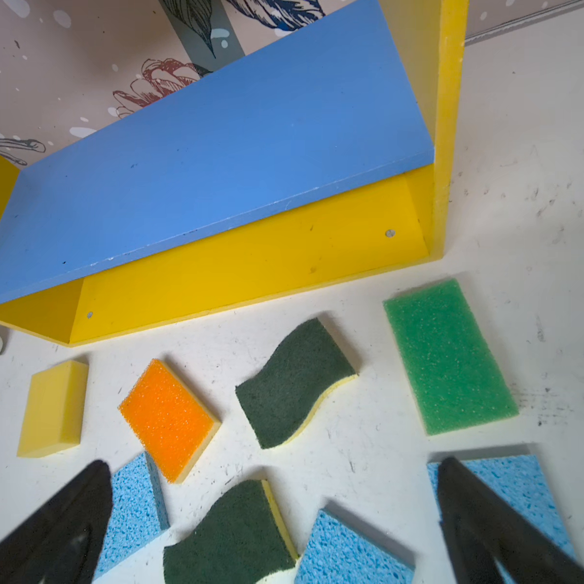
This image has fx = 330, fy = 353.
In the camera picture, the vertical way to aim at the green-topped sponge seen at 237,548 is down.
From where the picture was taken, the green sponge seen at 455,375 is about 27.0cm away.
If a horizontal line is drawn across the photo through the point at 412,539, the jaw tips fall above it.
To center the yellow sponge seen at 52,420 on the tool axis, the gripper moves 26.9cm left and 23.2cm down.
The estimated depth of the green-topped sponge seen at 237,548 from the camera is 27.4cm.
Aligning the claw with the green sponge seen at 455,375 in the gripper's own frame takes 15.2cm right and 9.5cm down.
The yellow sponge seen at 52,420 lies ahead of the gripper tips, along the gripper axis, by 23.3cm.
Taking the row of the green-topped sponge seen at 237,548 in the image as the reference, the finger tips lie above it.
